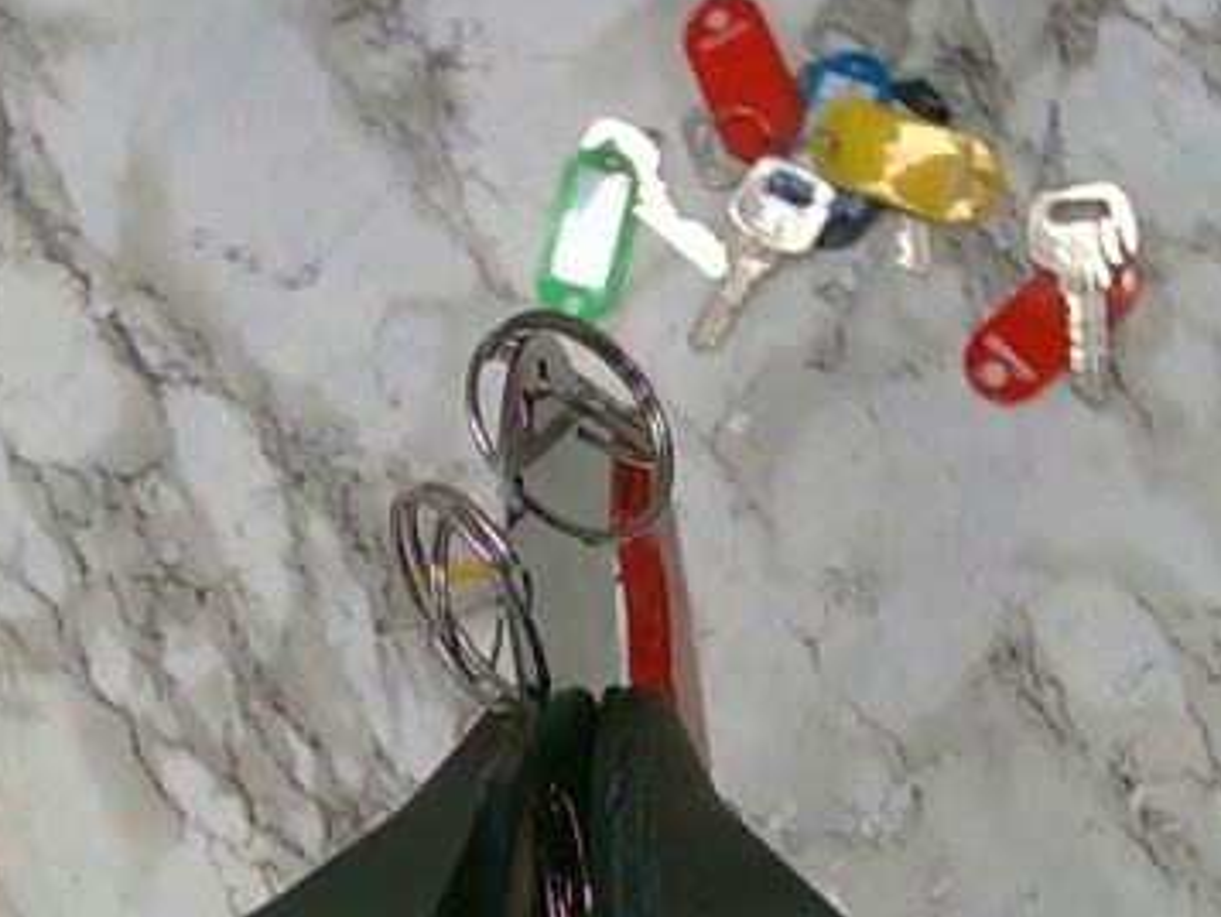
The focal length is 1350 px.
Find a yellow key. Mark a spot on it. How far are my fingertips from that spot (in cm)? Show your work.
Where the fingertips would meet: at (580, 722), depth ≈ 14.9 cm
Yellow key: at (880, 152), depth ≈ 33.1 cm
Ahead = object depth - fingertip depth = 33.1 - 14.9 = 18.2 cm
Right of the fingertips ≈ 6.5 cm
Down from the fingertips ≈ -11.8 cm
Total distance = √(ahead² + right² + down²) = √(18.2² + 6.5² + (-11.8)²) = 22.6 cm
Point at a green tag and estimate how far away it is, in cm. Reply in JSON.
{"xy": [600, 186], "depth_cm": 35.6}
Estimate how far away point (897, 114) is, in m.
0.33
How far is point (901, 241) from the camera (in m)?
0.34
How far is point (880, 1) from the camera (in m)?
0.34
